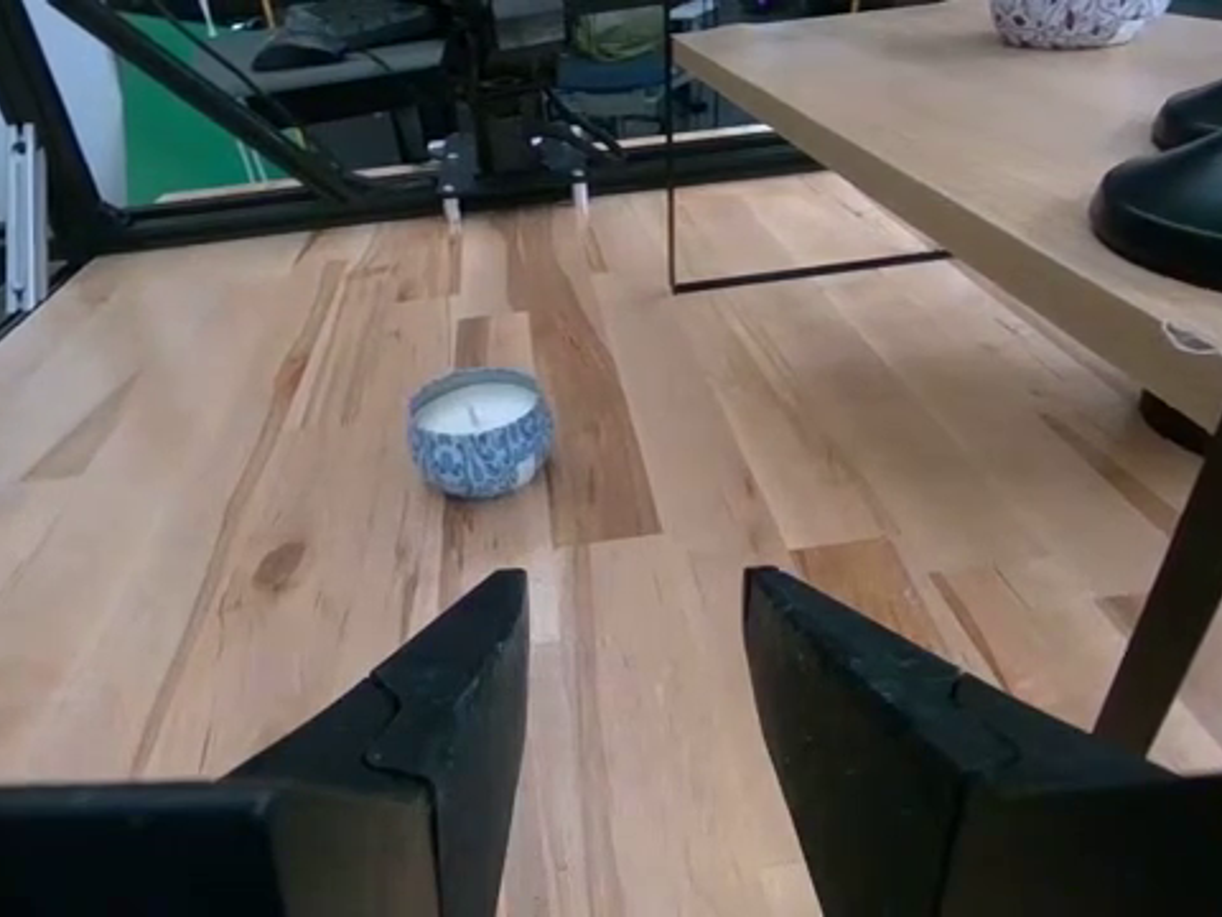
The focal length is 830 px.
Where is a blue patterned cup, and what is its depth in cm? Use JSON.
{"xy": [479, 416], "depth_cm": 36.0}
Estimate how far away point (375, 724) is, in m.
0.066
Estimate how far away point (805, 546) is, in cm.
31.5
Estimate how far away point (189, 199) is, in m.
0.763
